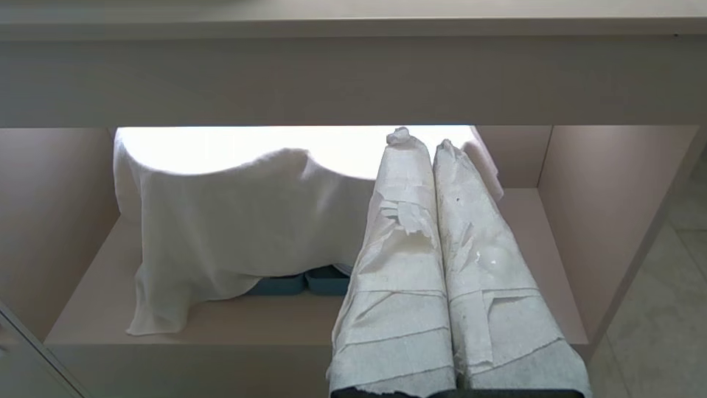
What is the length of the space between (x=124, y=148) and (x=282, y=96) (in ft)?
1.189

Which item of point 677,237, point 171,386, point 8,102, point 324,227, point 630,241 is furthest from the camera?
point 677,237

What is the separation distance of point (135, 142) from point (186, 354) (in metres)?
0.323

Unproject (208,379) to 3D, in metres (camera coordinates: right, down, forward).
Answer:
(-0.233, 0.293, 0.798)

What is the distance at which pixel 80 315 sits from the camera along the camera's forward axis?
0.770m

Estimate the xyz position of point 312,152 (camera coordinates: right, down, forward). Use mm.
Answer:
(-52, -60, 626)

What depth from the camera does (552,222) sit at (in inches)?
32.80

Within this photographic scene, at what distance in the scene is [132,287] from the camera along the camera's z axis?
0.801 metres

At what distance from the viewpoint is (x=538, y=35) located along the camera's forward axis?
35.9 centimetres

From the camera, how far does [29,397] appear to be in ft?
2.826

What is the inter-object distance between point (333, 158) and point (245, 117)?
0.199 meters

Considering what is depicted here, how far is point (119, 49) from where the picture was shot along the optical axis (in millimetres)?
395

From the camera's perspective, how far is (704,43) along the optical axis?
36.3 cm

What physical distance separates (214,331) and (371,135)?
376 millimetres

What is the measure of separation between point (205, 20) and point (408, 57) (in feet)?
0.522

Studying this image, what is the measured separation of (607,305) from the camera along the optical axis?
61.1cm

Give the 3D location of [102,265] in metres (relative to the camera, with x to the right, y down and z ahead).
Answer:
(-0.419, 0.112, 0.839)

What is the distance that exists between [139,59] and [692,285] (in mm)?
1351

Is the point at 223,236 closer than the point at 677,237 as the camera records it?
Yes

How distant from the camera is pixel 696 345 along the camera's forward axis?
107.0 centimetres

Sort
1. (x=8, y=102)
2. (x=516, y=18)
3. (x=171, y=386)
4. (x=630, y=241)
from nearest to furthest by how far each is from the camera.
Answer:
(x=516, y=18), (x=8, y=102), (x=630, y=241), (x=171, y=386)

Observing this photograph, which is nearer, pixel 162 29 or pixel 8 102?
pixel 162 29

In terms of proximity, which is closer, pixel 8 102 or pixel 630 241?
pixel 8 102
